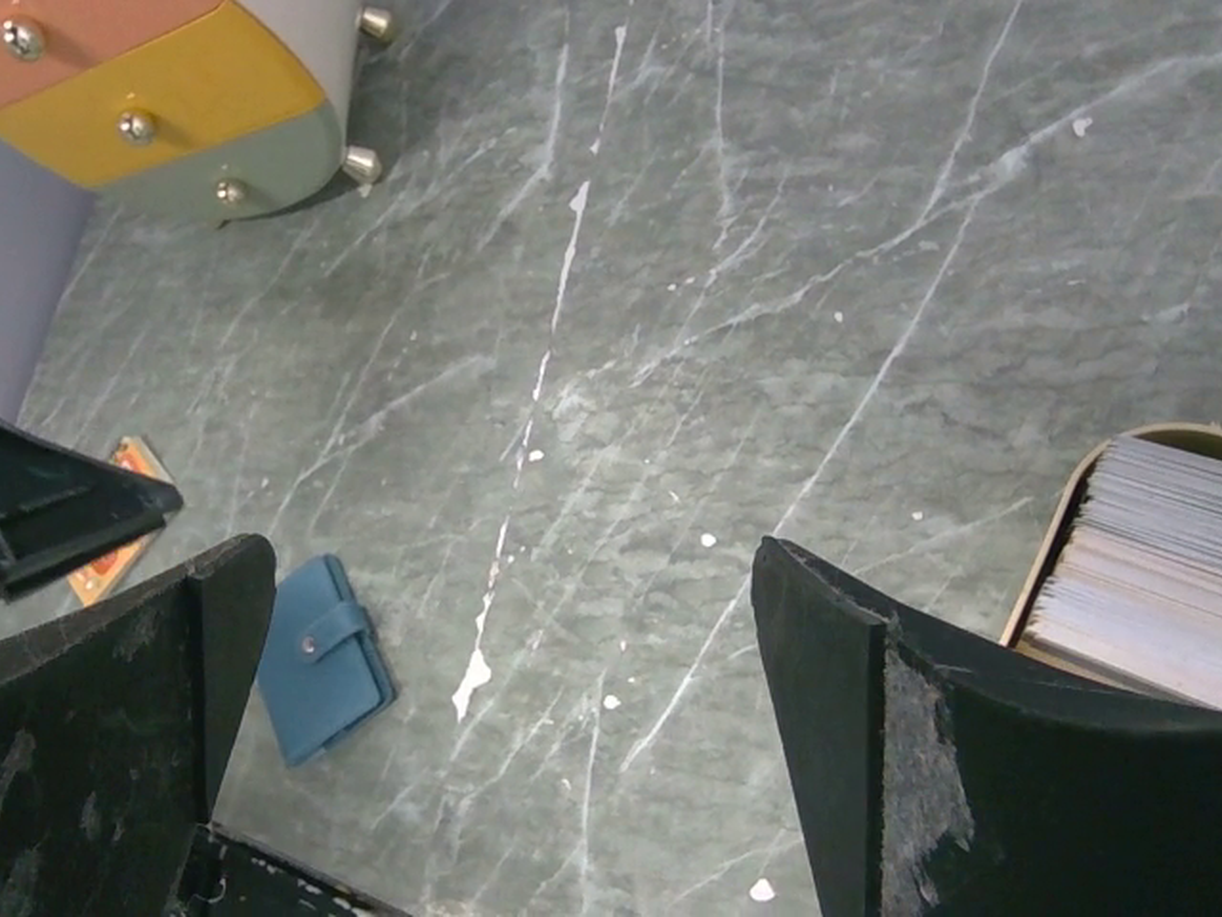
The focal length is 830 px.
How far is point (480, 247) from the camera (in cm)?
53.6
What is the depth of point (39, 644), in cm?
9.8
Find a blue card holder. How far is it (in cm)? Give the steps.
Position in the image: (327, 688)
Opposite edges: (286, 578), (344, 738)
Span in the image = √((344 - 286)² + (738 - 578)²) = 170 px
Real span ≈ 10.5 cm
Depth = focal length · real span / span in the image = 830 · 10.5 / 170 = 51.3 cm
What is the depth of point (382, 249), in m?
0.574
